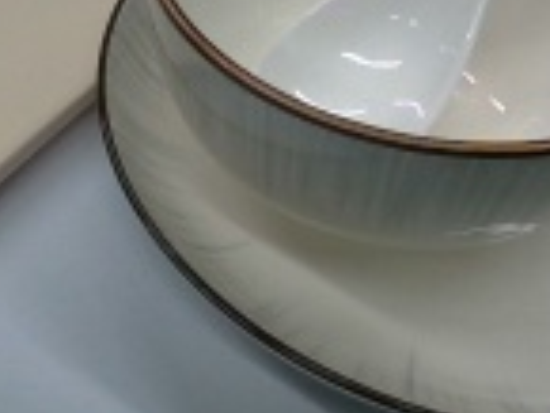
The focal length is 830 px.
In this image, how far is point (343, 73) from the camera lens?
0.660ft

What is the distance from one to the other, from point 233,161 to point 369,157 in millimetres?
33

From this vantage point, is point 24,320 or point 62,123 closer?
point 24,320

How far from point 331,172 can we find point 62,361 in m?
0.079

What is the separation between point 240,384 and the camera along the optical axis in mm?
185

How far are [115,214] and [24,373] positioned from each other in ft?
0.162

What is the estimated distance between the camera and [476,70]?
0.224m

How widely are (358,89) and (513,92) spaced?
44mm

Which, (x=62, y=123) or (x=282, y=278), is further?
(x=62, y=123)

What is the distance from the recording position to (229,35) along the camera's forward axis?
0.651ft

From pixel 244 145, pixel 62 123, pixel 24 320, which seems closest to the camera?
pixel 244 145

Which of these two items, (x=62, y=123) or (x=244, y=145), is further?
(x=62, y=123)

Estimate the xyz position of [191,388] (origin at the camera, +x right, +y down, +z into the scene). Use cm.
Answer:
(-1.9, 4.1, 18.3)

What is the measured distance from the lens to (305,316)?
18.8 centimetres

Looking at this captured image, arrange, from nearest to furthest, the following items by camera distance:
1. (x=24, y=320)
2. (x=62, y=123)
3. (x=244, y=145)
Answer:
(x=244, y=145), (x=24, y=320), (x=62, y=123)

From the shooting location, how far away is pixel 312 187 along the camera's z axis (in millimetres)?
152

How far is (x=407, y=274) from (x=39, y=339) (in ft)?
0.289

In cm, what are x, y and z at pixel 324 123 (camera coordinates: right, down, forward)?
(0.7, -1.3, 13.8)

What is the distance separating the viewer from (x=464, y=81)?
8.77 inches

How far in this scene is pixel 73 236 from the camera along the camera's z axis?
0.666 feet

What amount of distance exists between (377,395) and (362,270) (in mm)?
51

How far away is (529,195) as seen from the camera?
148 mm

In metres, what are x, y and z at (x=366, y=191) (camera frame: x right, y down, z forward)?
(0.015, -0.002, 0.148)
